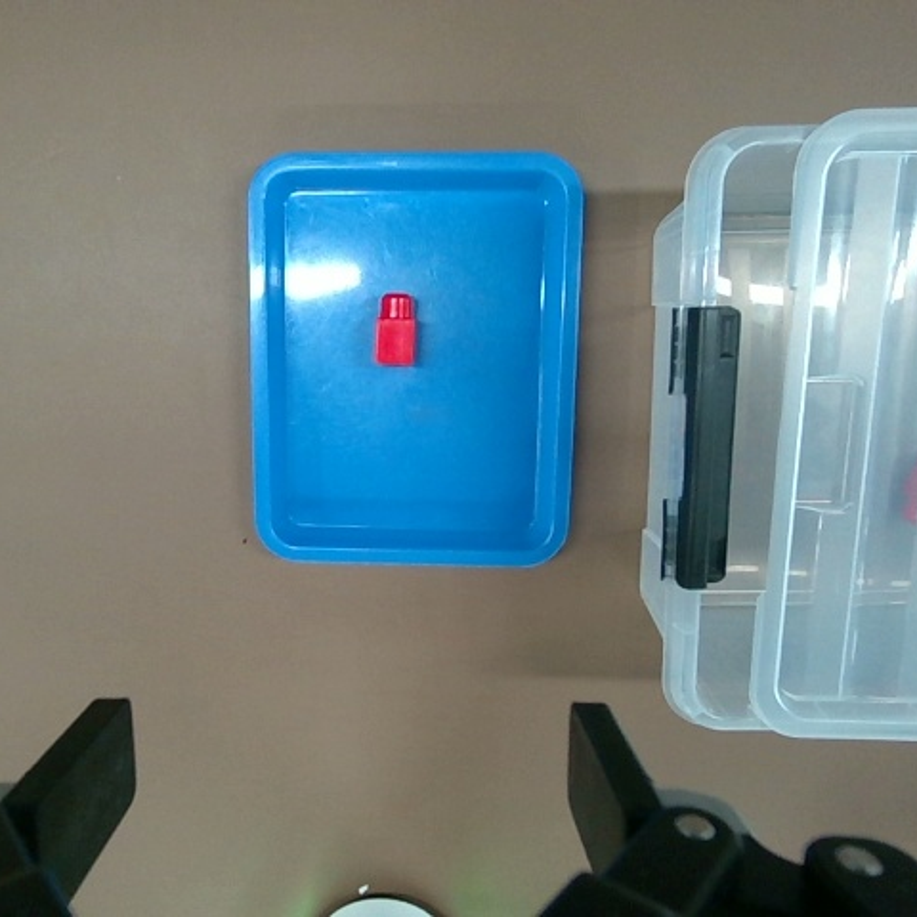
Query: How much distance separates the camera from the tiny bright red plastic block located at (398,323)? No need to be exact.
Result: The z-distance from the camera to the tiny bright red plastic block located at (398,323) is 0.59 m.
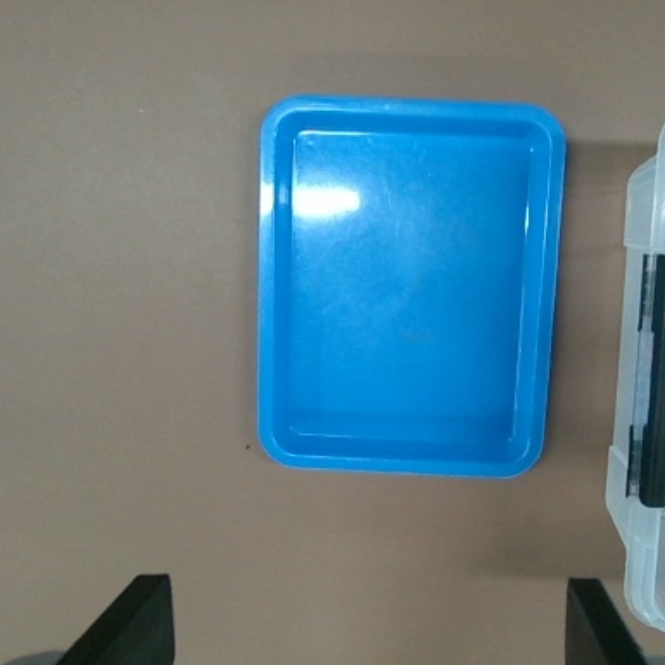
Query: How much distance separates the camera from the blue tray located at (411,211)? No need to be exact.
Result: The z-distance from the camera to the blue tray located at (411,211) is 0.61 m.
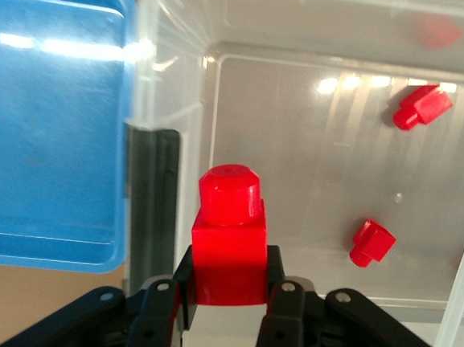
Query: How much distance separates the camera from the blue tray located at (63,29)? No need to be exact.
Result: The z-distance from the camera to the blue tray located at (63,29) is 0.34 m.
